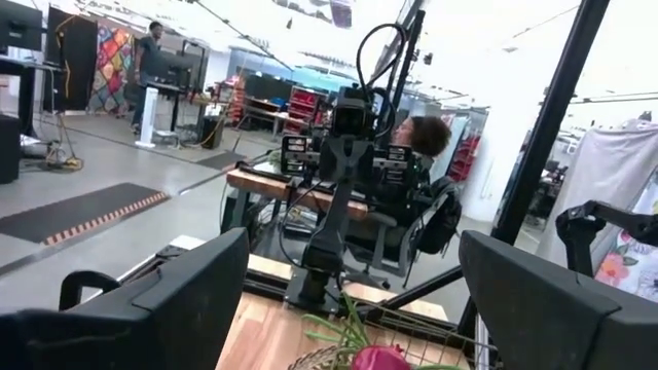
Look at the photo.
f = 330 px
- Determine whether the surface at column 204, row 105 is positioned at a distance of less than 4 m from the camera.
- nope
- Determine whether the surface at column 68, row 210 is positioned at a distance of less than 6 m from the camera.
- yep
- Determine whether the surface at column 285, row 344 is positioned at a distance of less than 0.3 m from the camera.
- nope
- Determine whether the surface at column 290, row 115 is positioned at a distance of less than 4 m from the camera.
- nope
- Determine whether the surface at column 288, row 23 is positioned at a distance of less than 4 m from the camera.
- nope
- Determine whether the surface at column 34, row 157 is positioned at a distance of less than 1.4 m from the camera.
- nope
